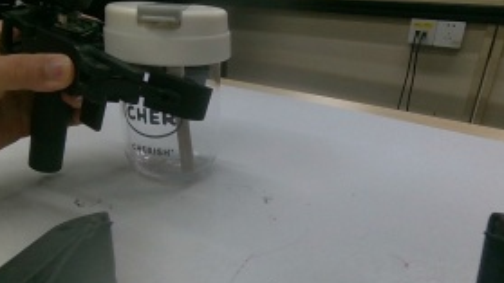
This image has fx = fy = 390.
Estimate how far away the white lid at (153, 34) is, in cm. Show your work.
Real span ≈ 7.4 cm
Opposite edges: (105, 34), (228, 34)
Span in pixels = 228 - 105 = 123 px
Distance from the camera = focal length × real span / span in pixels = 390 × 7.4 / 123 = 23.5 cm
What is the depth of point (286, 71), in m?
1.654
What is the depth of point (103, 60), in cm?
22.3
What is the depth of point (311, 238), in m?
0.234
